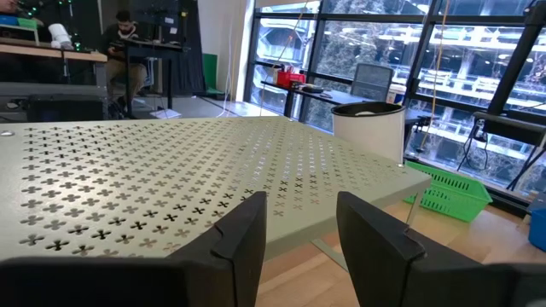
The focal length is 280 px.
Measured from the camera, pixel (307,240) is 0.16 metres away.
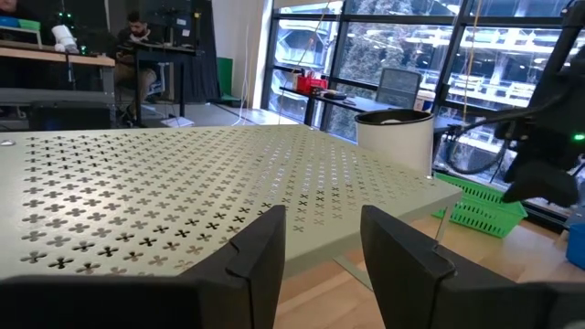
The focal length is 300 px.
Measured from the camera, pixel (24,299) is 0.04 metres away.
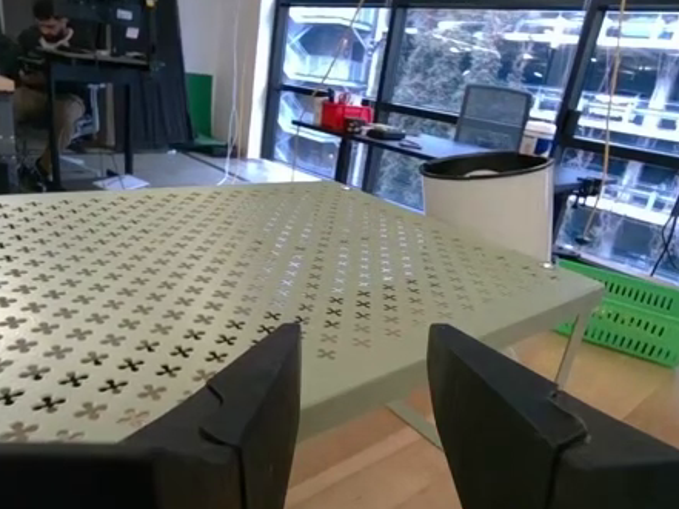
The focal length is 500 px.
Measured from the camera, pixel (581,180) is 2.13 metres away.
